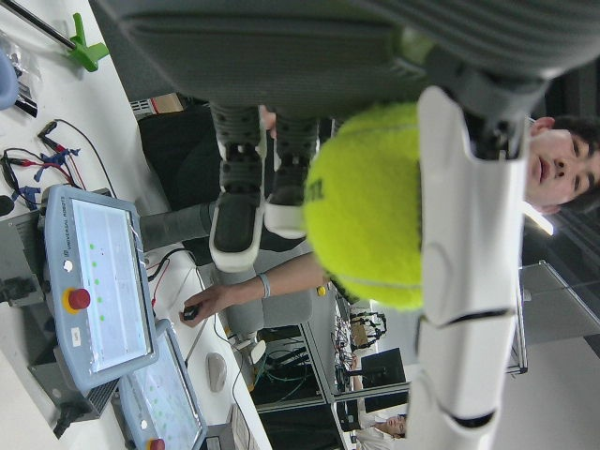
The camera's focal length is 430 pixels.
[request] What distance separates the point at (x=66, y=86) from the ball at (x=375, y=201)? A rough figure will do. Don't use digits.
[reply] eighty-nine centimetres
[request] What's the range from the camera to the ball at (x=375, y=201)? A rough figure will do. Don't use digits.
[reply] nine centimetres
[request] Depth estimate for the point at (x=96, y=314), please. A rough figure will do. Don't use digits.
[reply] fifty-nine centimetres
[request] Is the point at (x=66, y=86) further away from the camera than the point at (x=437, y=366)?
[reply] yep
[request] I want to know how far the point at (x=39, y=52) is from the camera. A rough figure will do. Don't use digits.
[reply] seventy-six centimetres
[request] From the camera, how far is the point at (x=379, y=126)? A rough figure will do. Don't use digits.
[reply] nine centimetres
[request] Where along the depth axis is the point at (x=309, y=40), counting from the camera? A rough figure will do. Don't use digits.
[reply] seven centimetres
